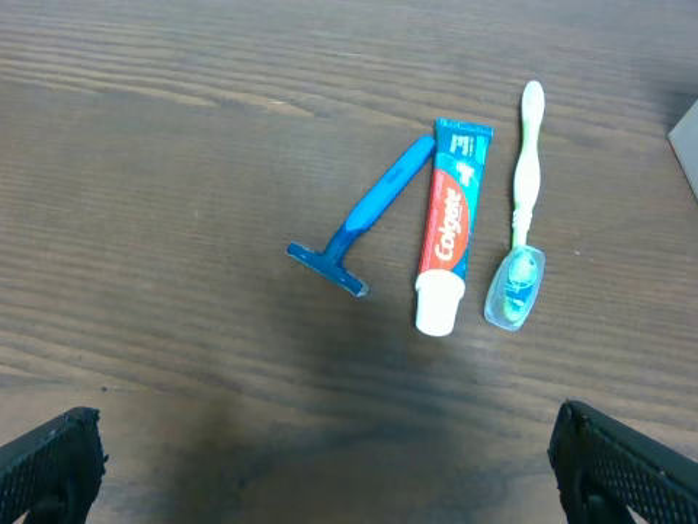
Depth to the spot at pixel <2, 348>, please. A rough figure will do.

8 inches

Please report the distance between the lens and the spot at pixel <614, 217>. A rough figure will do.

11 inches

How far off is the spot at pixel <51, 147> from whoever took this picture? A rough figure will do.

10 inches

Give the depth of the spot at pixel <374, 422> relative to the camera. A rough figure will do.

8 inches

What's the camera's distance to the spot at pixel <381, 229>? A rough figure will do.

10 inches

